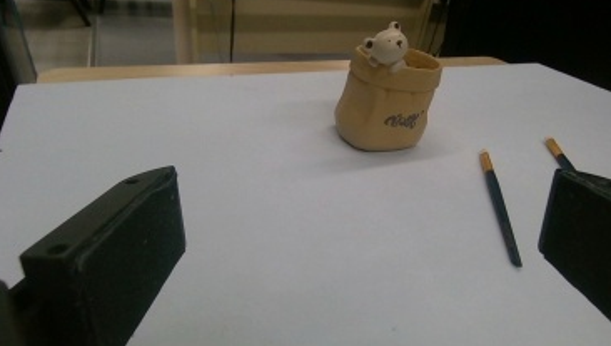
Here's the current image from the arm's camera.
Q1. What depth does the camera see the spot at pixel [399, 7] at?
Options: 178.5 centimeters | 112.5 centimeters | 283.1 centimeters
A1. 178.5 centimeters

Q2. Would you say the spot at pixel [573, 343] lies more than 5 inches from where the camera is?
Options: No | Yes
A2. Yes

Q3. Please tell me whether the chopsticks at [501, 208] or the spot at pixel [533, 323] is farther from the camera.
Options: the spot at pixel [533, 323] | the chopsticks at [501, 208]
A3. the chopsticks at [501, 208]

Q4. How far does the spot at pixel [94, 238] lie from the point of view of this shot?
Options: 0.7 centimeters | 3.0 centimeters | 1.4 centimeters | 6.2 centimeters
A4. 6.2 centimeters

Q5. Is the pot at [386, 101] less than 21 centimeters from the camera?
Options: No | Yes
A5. No

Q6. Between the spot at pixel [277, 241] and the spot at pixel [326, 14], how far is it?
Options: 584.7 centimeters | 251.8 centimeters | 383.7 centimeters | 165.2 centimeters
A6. 165.2 centimeters

